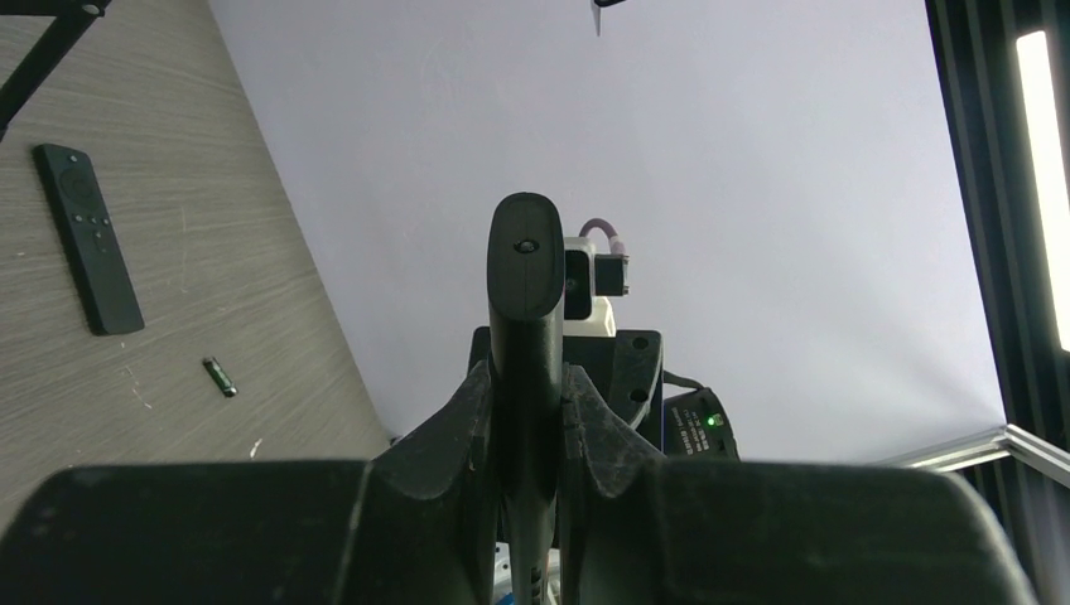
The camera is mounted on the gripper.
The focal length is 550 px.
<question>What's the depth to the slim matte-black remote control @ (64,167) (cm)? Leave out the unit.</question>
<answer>41.3</answer>
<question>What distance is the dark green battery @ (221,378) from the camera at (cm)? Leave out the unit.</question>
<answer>51.8</answer>
